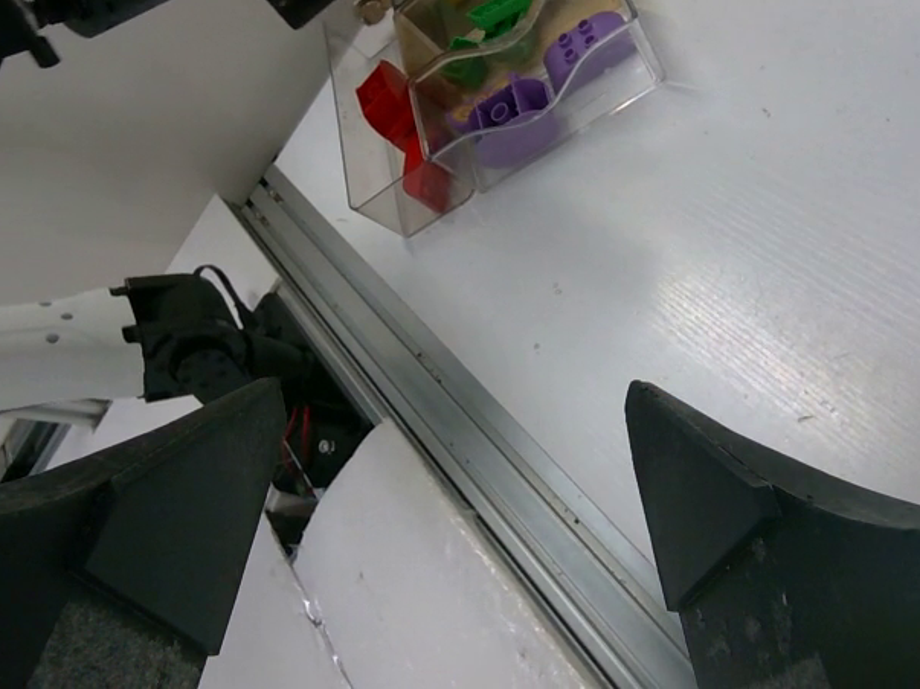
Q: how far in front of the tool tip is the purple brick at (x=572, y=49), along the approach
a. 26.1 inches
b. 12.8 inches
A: b
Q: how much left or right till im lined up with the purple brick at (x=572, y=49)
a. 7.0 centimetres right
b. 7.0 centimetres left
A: a
